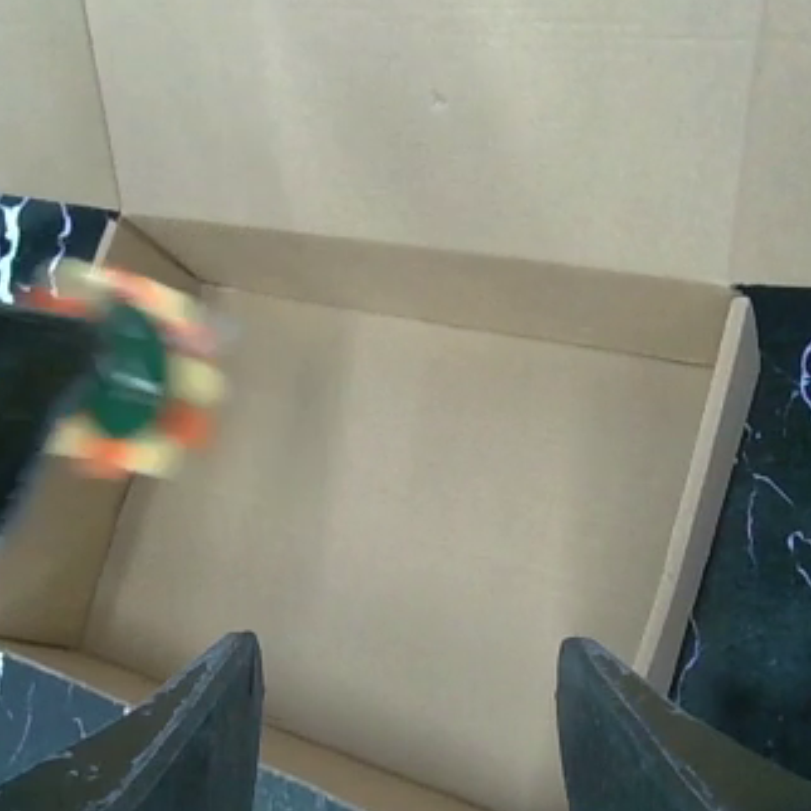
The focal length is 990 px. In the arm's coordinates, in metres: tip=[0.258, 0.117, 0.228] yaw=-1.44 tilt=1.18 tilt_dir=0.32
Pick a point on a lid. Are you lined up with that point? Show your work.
Lid: at (678, 96)
Going straight down, the gripper lands at: (668, 739)
Error right in the picture ≈ 0.035 m
Error up in the picture ≈ 0.171 m
Picture right, in the arm's axes = (cos(yaw), sin(yaw)) = (cos(-1.44), sin(-1.44)) = (0.130, -0.991)
Picture up, in the arm's axes = (-sin(yaw), cos(yaw)) = (0.991, 0.130)
Move = error right × picture right + error up × picture up = 0.035 × (0.130, -0.991) + 0.171 × (0.991, 0.130) = (0.174, -0.012) m
New position = tip + move = (0.258, 0.117) + (0.174, -0.012) = (0.432, 0.105) m
Length of the move = √(0.174² + (-0.012)²) = 0.174 m
Lined up (within 0.02 m)? 0.174 ≥ 0.02, so no
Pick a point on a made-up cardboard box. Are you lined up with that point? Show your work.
Made-up cardboard box: at (477, 159)
Going straight down, the gripper lands at: (668, 739)
Error right in the picture ≈ -0.031 m
Error up in the picture ≈ 0.179 m
Picture right, in the arm's axes = (cos(yaw), sin(yaw)) = (cos(-1.44), sin(-1.44)) = (0.130, -0.991)
Picture up, in the arm's axes = (-sin(yaw), cos(yaw)) = (0.991, 0.130)
Move = error right × picture right + error up × picture up = -0.031 × (0.130, -0.991) + 0.179 × (0.991, 0.130) = (0.173, 0.054) m
New position = tip + move = (0.258, 0.117) + (0.173, 0.054) = (0.431, 0.171) m
Length of the move = √(0.173² + 0.054²) = 0.181 m
Lined up (within 0.02 m)? 0.181 ≥ 0.02, so no
